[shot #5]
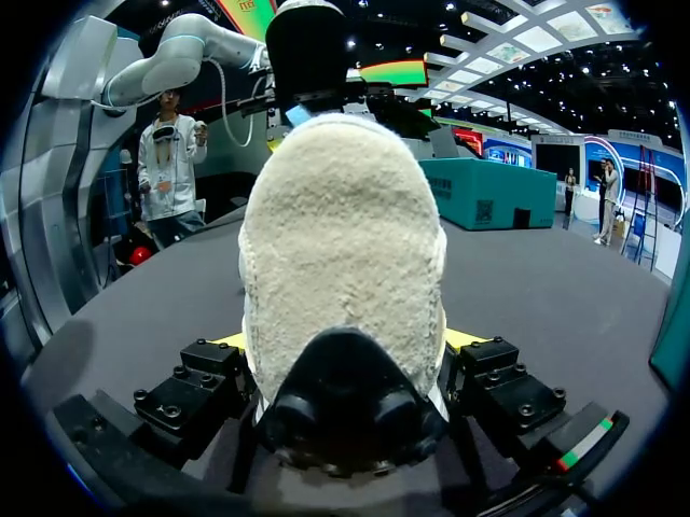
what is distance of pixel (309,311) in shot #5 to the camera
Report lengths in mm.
61

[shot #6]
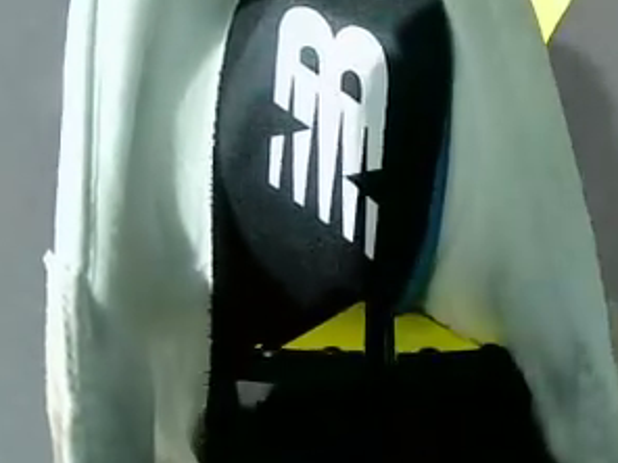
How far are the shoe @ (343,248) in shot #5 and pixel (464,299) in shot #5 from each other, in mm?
173

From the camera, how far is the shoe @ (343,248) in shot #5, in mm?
63

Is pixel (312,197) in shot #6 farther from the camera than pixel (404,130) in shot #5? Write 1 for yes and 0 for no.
0

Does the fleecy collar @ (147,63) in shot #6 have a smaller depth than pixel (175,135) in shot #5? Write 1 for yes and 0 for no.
1

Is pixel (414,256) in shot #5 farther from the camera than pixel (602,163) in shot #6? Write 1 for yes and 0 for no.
0

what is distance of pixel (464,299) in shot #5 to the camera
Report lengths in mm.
188

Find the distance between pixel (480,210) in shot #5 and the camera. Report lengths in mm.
385

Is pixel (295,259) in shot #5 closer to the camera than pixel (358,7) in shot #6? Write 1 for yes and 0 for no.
1

